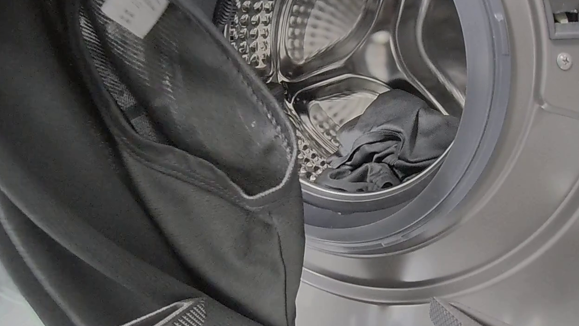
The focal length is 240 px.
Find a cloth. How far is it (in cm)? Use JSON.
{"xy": [399, 136], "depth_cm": 28.0}
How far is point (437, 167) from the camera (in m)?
0.207
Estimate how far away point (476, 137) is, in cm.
12.0
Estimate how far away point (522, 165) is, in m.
0.112
